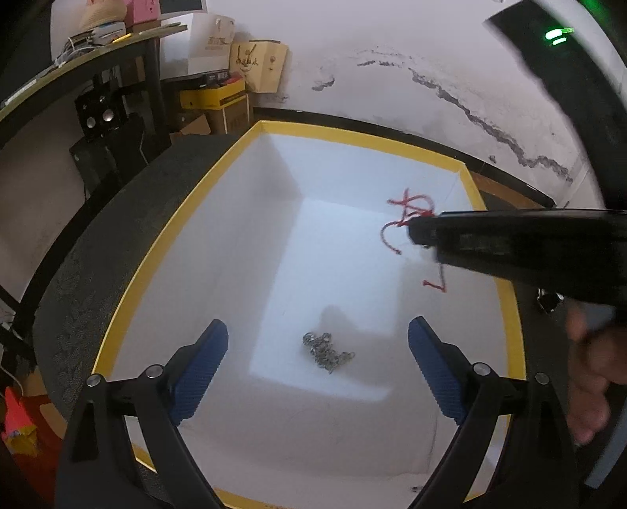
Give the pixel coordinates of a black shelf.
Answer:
(116, 101)

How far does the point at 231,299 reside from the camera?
0.23 meters

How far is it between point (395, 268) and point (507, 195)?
168.4 centimetres

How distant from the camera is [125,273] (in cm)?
23.0

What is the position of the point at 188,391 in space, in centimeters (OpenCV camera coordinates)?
(-4.3, 4.7, 6.6)

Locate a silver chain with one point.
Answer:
[327,352]

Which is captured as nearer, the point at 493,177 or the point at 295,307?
the point at 295,307

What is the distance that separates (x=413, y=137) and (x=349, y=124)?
431 millimetres

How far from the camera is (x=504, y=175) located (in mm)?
1288

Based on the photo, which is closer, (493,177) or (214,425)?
(214,425)

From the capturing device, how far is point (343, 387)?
0.607ft

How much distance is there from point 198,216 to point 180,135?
947 mm

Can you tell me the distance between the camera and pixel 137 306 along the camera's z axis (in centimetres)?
11.8

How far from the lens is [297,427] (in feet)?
0.53

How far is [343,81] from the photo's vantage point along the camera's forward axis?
1197 millimetres

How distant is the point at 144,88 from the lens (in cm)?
53.7

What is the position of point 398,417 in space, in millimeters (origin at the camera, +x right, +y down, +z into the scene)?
(74, 143, 168)

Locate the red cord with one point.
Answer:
(427,213)

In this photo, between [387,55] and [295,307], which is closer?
[295,307]

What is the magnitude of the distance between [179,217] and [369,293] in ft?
0.62
